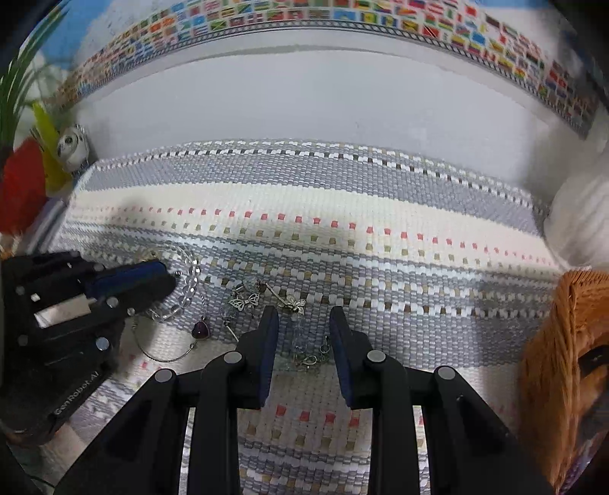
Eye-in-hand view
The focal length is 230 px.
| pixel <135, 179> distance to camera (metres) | 0.20 |
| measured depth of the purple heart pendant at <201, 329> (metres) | 0.12 |
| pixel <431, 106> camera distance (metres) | 0.16 |
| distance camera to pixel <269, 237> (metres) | 0.16 |
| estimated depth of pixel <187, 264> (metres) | 0.15 |
